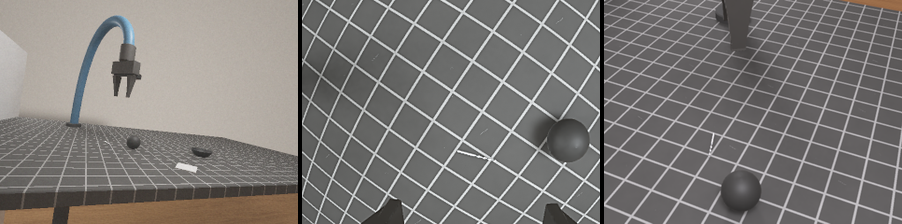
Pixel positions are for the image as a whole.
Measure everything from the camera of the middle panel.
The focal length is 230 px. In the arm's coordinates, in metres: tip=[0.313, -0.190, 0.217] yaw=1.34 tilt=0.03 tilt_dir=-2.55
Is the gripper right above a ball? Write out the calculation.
Ball: pixel (568, 140)
Where the gripper would land: (478, 127)
Offset right in the image ≈ 0.105 m
Offset up in the image ≈ -0.003 m
Image right, in the arm's axes = (cos(yaw), sin(yaw)) = (cos(1.34), sin(1.34)) = (0.229, 0.973)
Image up, in the arm's axes = (-sin(yaw), cos(yaw)) = (-0.973, 0.229)
Move = offset right × image right + offset up × image up = 0.105 × (0.229, 0.973) + (-0.003) × (-0.973, 0.229) = (0.027, 0.101) m
Goal = tip + move = (0.313, -0.190) + (0.027, 0.101) = (0.340, -0.089) m
Length of the move = √(0.027² + 0.101²) = 0.105 m
Lined up (within 0.02 m)? 0.105 ≥ 0.02, so no
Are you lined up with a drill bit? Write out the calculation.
Drill bit: pixel (472, 154)
Where the gripper would land: (478, 127)
Offset right in the image ≈ -0.007 m
Offset up in the image ≈ -0.039 m
Image right, in the arm's axes = (cos(yaw), sin(yaw)) = (cos(1.34), sin(1.34)) = (0.229, 0.973)
Image up, in the arm's axes = (-sin(yaw), cos(yaw)) = (-0.973, 0.229)
Move = offset right × image right + offset up × image up = -0.007 × (0.229, 0.973) + (-0.039) × (-0.973, 0.229) = (0.036, -0.016) m
Goal = tip + move = (0.313, -0.190) + (0.036, -0.016) = (0.349, -0.206) m
Length of the move = √(0.036² + (-0.016)²) = 0.039 m
Lined up (within 0.02 m)? 0.039 ≥ 0.02, so no
